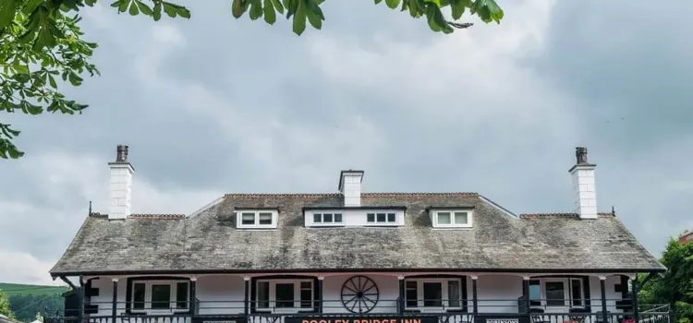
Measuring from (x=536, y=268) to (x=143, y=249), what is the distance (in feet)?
41.3

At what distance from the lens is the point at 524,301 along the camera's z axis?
83.3ft

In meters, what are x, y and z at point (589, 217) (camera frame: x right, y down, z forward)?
(8.71, 2.00, 28.42)

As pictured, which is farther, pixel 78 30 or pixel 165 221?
pixel 165 221

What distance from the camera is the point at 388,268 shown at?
80.8ft

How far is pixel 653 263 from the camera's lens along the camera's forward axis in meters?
25.5

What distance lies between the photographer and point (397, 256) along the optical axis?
1003 inches

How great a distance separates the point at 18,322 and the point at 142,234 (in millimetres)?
17198

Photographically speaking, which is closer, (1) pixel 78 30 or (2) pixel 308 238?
(1) pixel 78 30

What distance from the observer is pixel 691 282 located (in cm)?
3070

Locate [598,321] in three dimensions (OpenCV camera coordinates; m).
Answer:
(8.06, 5.13, 25.44)

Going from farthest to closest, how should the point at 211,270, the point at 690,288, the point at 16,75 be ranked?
1. the point at 690,288
2. the point at 211,270
3. the point at 16,75

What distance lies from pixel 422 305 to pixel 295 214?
5565 mm

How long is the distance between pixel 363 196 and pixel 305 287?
4.52 m

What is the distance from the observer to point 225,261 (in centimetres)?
2511

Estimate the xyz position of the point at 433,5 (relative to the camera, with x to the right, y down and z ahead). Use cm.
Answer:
(48, -87, 439)

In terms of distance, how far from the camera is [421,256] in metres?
25.5

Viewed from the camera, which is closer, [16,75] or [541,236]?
[16,75]

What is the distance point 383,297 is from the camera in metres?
26.0

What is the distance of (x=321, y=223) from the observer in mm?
27328

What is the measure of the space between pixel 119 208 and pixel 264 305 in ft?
20.8

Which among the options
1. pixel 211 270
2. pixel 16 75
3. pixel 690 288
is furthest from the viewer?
pixel 690 288

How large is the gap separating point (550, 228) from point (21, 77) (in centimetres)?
2279
